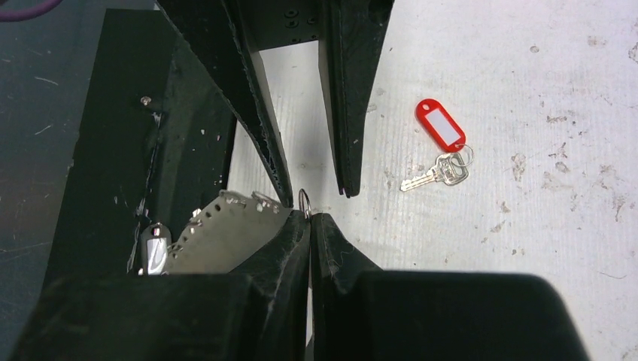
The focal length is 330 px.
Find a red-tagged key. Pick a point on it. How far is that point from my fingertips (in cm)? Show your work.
Where the fingertips would meet: at (310, 220), depth ≈ 14.9 cm
Red-tagged key: at (444, 129), depth ≈ 25.8 cm
Forward = object depth − fingertip depth = 25.8 − 14.9 = 10.9 cm
Right of the fingertips ≈ 10.4 cm
Down from the fingertips ≈ -5.8 cm
Total distance = √(forward² + right² + down²) = √(10.9² + 10.4² + (-5.8)²) = 16.1 cm
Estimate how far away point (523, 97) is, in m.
0.260
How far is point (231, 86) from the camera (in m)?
0.111
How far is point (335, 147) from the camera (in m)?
0.132
